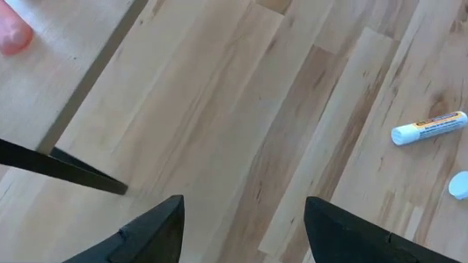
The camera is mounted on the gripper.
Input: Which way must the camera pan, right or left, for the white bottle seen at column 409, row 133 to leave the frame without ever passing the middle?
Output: left
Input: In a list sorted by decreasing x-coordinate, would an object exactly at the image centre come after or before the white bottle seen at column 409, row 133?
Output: after
